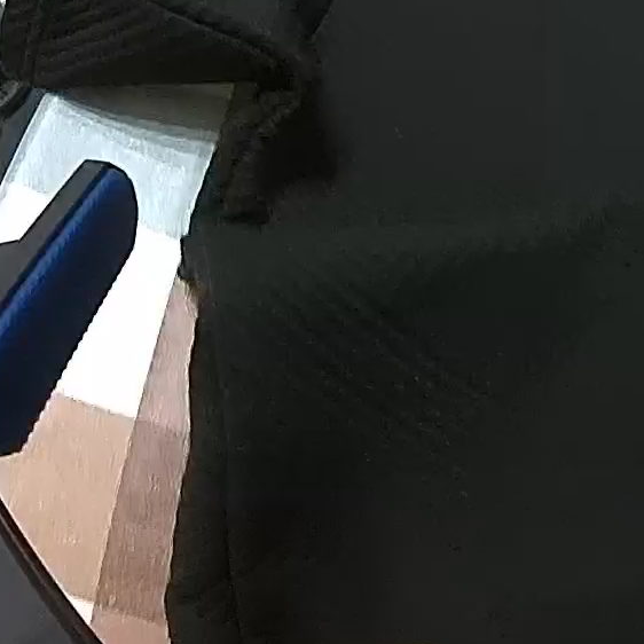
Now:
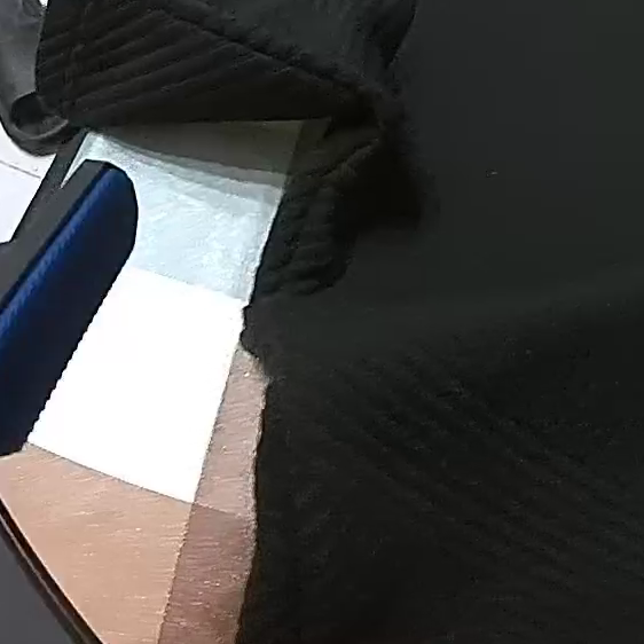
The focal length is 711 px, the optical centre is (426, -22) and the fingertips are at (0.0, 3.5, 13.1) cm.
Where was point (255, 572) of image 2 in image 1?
[188, 474]
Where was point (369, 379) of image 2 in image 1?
[287, 301]
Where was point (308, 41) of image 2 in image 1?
[240, 14]
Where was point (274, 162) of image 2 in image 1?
[207, 120]
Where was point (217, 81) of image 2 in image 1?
[157, 49]
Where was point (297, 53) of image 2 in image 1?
[229, 23]
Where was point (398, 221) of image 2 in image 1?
[317, 175]
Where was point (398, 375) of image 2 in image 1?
[312, 297]
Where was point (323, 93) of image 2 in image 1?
[251, 59]
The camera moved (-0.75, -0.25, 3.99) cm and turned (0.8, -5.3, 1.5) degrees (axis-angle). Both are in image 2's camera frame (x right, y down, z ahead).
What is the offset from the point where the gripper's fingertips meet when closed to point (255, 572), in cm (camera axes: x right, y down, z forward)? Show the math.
Match in image 1: (188, 474)
Lens distortion: too large to triangulate
Estimated depth ~ 14.5 cm
Right of the camera ~ -4.9 cm
Down from the camera ~ 16.9 cm
Offset = (right, down, depth) - fingertips = (-4.9, 16.9, 14.5) - (0.0, 3.5, 13.1) = (-4.9, 13.4, 1.4) cm
Would closing now pinch that exact spot? no
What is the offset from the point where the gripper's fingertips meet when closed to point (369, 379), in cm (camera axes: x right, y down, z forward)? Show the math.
Match in image 1: (287, 301)
Lens distortion: too large to triangulate
Estimated depth ~ 18.2 cm
Right of the camera ~ -1.6 cm
Down from the camera ~ 11.6 cm
Offset = (right, down, depth) - fingertips = (-1.6, 11.6, 18.2) - (0.0, 3.5, 13.1) = (-1.6, 8.1, 5.1) cm
Would closing now pinch that exact spot? no
